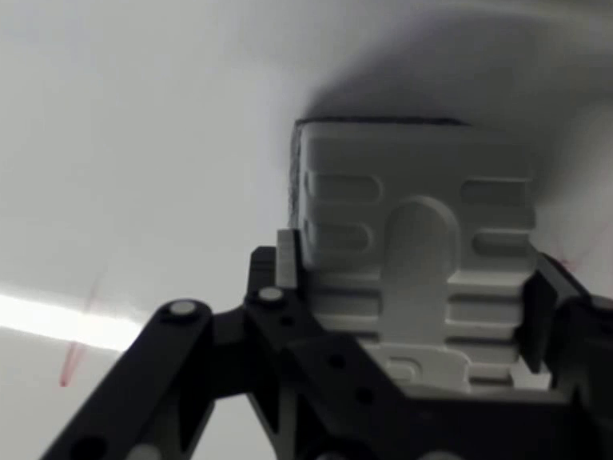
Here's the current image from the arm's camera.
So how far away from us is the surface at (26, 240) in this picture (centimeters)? 22.6 cm
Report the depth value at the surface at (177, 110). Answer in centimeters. 20.0 cm
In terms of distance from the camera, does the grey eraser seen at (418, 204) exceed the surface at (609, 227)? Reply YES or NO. NO
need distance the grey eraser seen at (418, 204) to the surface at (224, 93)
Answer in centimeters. 8.0 cm
